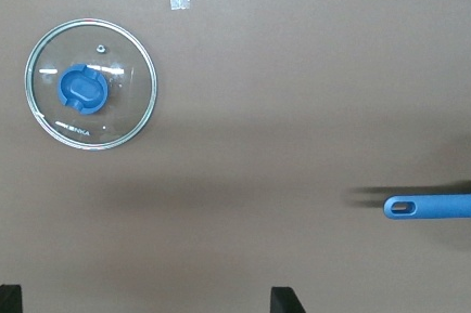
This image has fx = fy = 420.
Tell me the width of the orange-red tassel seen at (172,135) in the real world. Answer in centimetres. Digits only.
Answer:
Can't see any orange-red tassel.
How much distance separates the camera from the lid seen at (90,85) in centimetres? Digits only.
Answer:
50.0
